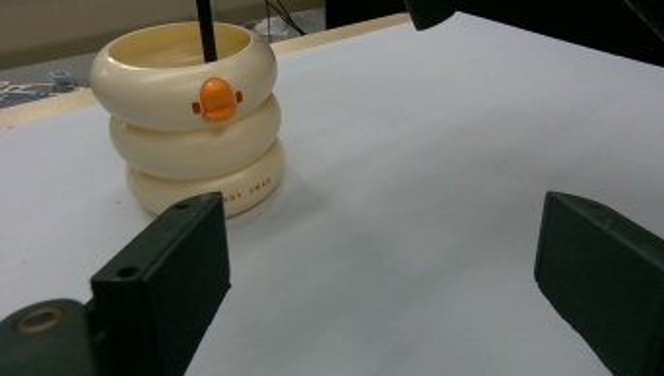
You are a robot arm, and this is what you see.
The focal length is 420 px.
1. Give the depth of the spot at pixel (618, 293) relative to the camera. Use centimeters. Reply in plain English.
From the viewpoint of this photo, the spot at pixel (618, 293) is 7.4 centimeters away.
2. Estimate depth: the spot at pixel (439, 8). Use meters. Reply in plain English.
The spot at pixel (439, 8) lies at roughly 0.223 meters from the camera.
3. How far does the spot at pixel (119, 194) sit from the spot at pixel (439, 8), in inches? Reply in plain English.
From the spot at pixel (439, 8) to the spot at pixel (119, 194) it is 9.3 inches.
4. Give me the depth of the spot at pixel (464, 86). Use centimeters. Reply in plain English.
The range from the camera to the spot at pixel (464, 86) is 44.5 centimeters.
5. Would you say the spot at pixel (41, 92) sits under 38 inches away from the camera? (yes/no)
no
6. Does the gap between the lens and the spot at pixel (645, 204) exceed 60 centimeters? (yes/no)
no
